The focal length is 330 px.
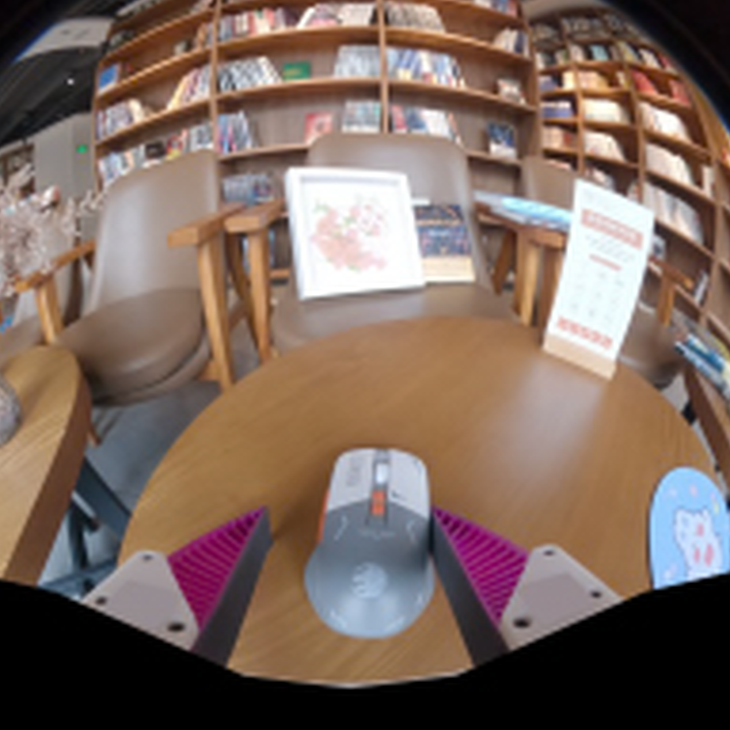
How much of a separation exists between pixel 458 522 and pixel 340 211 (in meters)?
0.68

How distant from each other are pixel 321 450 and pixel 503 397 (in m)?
0.18

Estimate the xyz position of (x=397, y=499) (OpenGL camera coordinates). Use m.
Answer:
(0.015, -0.062, -0.144)

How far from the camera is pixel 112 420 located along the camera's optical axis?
974mm

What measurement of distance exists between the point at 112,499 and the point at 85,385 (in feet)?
0.71

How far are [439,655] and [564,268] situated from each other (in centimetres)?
38.7

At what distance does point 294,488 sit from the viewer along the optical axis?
215 mm

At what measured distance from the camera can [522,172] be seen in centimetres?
81.1

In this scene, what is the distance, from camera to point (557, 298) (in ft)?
1.14

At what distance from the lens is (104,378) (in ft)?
1.59

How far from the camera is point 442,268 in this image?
2.524 feet

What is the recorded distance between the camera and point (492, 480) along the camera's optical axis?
0.729ft

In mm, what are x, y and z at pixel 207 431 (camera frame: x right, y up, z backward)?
(-133, -55, -255)

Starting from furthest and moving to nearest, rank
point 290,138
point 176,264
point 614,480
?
point 290,138, point 176,264, point 614,480

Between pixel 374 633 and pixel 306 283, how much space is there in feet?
2.06

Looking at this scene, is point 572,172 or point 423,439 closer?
point 423,439

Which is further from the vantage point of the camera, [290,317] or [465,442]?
[290,317]

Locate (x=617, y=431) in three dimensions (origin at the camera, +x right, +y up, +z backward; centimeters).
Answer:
(25.9, -6.2, -25.9)

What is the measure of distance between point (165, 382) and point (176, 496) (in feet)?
1.49

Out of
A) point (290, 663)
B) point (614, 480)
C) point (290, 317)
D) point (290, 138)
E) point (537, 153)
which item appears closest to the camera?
point (290, 663)

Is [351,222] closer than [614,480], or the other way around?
[614,480]

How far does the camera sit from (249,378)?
315 mm

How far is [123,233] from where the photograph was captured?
2.456 feet
